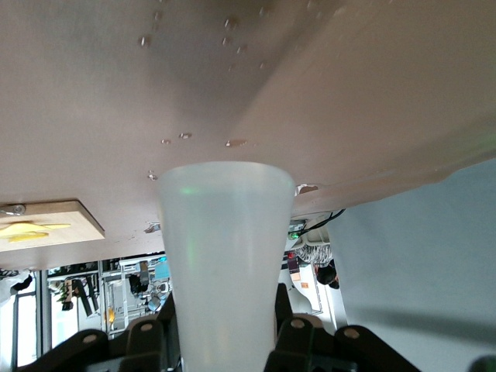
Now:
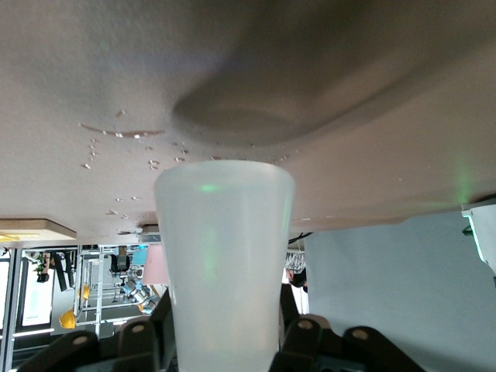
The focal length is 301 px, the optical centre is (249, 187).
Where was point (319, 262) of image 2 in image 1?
[347, 249]
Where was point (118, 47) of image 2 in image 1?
out of view
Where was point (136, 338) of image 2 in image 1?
on the gripper
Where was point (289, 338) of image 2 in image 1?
on the gripper
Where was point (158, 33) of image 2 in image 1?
out of view
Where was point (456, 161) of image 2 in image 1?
out of view
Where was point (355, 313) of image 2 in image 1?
[393, 296]
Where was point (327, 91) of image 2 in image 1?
out of view
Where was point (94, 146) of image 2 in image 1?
out of view
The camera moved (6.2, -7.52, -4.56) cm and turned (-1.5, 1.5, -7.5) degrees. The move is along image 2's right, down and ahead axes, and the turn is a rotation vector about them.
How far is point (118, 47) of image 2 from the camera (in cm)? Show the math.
Same point in image 1: out of view, so can't triangulate
Estimated depth: about 8.7 cm
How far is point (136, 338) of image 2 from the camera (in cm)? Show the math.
Same point in image 1: it moves with the camera, so can't triangulate
Estimated depth: about 10.8 cm
